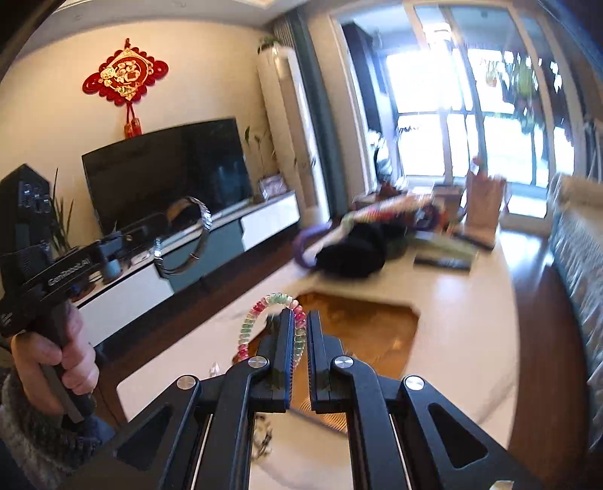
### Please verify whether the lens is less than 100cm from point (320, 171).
Nope

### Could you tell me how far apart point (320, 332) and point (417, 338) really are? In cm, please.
Roughly 30.6cm

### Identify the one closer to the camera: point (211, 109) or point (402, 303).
Point (402, 303)

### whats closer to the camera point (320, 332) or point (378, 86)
Point (320, 332)

